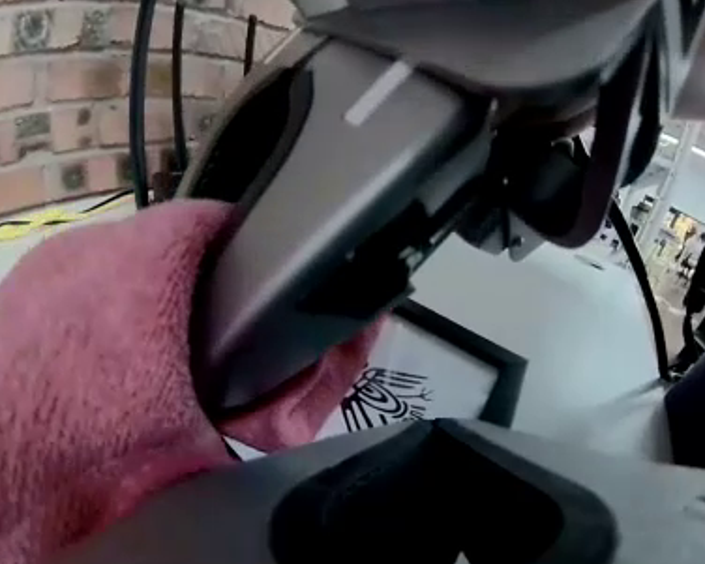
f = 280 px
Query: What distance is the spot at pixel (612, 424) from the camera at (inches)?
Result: 4 in
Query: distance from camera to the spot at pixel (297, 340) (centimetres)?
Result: 7 cm
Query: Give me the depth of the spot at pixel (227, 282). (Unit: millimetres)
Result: 65 mm
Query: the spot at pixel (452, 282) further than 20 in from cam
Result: Nope
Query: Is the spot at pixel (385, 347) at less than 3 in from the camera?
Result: Nope
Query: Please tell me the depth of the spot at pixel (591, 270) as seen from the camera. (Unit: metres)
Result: 0.34 m
